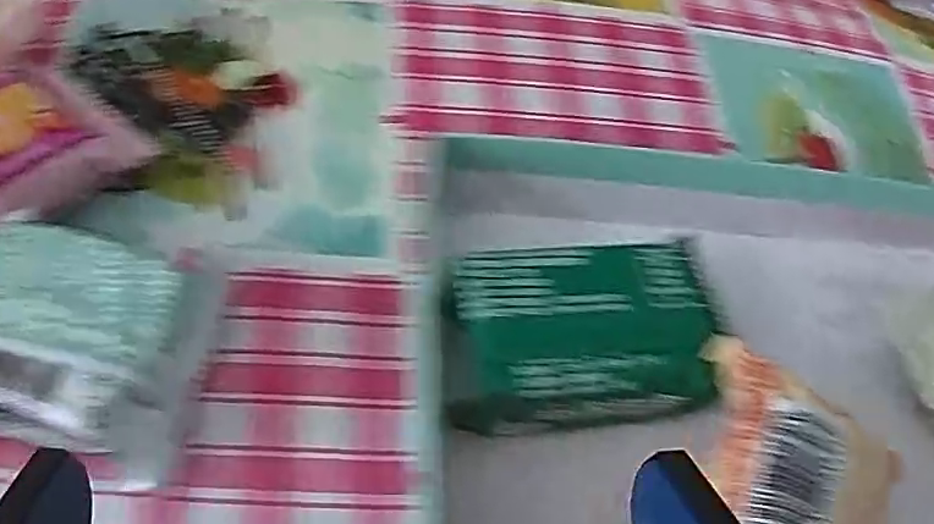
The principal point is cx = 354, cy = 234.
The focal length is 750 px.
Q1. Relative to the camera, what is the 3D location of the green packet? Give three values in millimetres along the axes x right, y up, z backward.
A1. [49, -20, -175]

